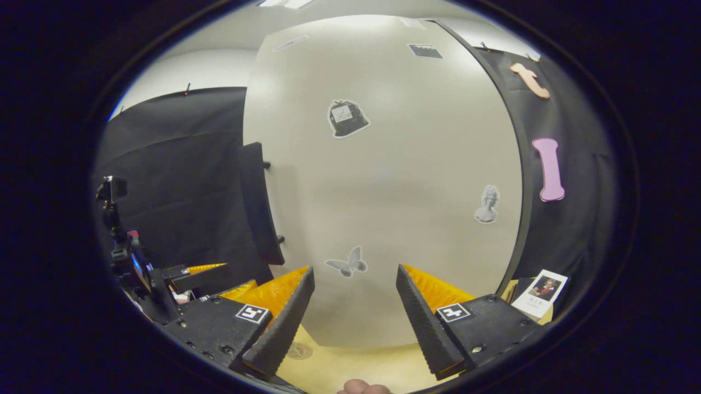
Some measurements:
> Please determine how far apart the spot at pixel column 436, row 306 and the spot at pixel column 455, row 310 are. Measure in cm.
roughly 1.6 cm
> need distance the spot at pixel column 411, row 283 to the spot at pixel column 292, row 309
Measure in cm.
It's about 8.3 cm.
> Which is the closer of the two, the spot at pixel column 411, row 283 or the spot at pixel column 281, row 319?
The spot at pixel column 281, row 319, by the look of it.
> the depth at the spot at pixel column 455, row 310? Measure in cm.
Close to 6.2 cm.
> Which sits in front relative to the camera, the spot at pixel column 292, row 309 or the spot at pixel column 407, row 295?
Looks like the spot at pixel column 292, row 309.
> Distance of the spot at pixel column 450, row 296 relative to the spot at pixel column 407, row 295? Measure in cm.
I get 3.5 cm.
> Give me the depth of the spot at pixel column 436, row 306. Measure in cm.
Its depth is about 7.5 cm.
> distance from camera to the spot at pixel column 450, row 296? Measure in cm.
Around 8.2 cm.
